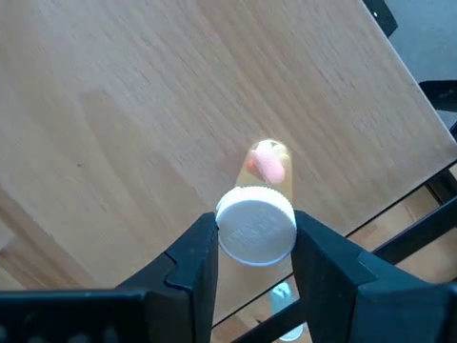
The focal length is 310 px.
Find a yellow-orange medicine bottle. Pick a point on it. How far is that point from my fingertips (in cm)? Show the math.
Where the fingertips would meet: at (257, 225), depth ≈ 10.9 cm
Yellow-orange medicine bottle: at (264, 194), depth ≈ 9.2 cm
Ahead = object depth - fingertip depth = 9.2 - 10.9 = -1.7 cm
Right of the fingertips ≈ 0.0 cm
Down from the fingertips ≈ -1.2 cm
Total distance = √(ahead² + right² + down²) = √((-1.7)² + 0.0² + (-1.2)²) = 2.1 cm
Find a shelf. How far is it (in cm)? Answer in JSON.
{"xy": [154, 105], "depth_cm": 15.0}
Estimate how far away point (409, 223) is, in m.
0.314
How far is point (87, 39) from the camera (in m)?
0.143
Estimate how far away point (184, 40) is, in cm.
14.3
